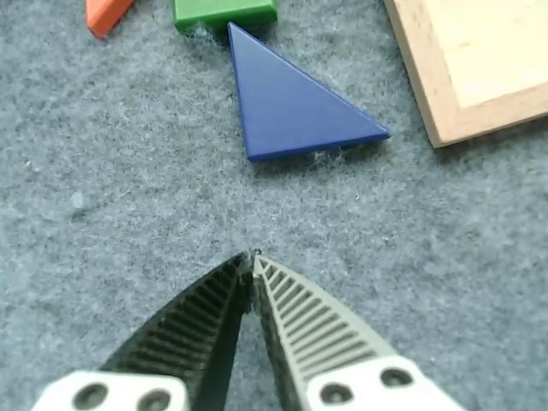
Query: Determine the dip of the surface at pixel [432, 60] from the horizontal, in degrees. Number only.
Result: 1
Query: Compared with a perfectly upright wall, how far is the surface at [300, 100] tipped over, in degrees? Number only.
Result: 90
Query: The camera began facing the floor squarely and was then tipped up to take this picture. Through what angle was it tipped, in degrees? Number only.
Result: 6
